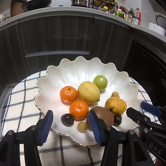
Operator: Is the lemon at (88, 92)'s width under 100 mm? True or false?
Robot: true
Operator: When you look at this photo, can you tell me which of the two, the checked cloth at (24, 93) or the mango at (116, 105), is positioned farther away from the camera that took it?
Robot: the checked cloth
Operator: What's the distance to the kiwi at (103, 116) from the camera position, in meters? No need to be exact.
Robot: 0.15 m
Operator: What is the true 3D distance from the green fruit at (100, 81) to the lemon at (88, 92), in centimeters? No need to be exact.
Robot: 6 cm
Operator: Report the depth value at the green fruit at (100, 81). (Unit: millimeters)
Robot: 232 mm
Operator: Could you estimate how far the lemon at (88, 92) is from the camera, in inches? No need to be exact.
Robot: 8 in
